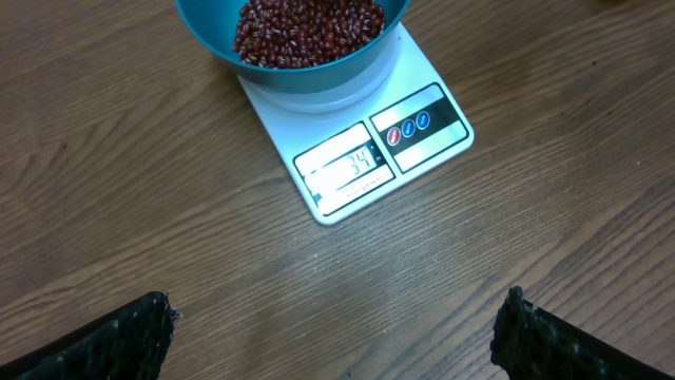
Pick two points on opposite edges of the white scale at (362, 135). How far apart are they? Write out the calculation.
Real size ≈ 15.1 cm
Edges: (280, 154), (435, 70)
Size in pixels = √((435 - 280)² + (154 - 70)²) = 176 px
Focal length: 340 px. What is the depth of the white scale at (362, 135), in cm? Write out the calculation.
Distance from the camera = focal length · real size / size in pixels = 340 · 15.1 / 176 = 29.2 cm
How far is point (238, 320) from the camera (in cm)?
27.2
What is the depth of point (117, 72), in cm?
33.3
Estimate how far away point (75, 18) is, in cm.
35.1
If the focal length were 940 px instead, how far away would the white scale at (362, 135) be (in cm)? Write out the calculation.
Distance from the camera = focal length · real size / size in pixels = 940 · 15.1 / 176 = 80.6 cm
